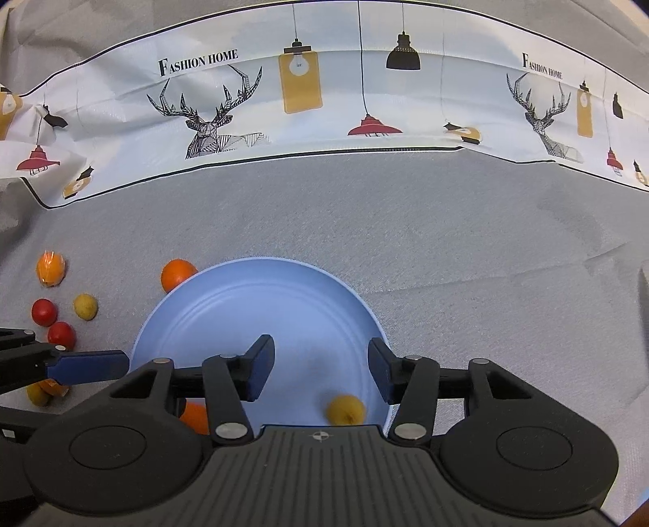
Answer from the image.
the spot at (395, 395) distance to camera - 0.092 metres
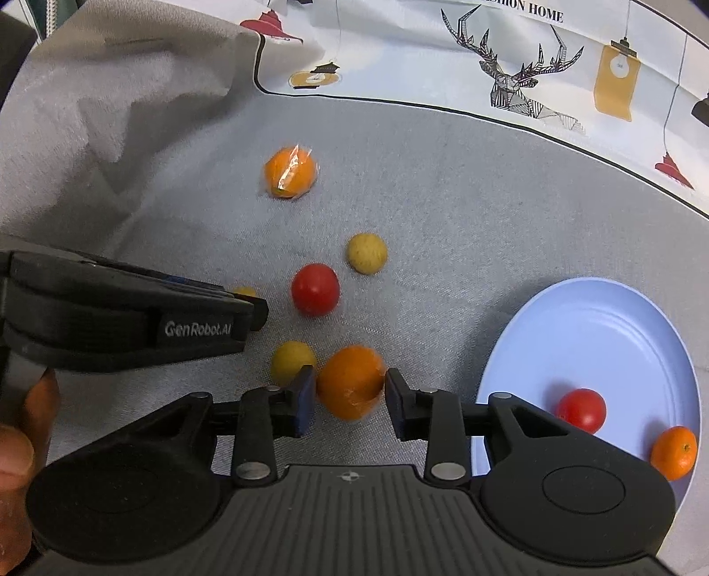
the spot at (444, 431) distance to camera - 0.074 metres
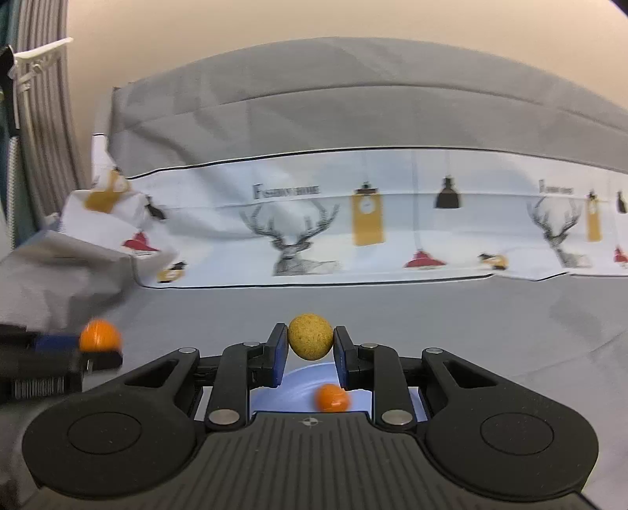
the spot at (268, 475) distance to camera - 0.041 metres
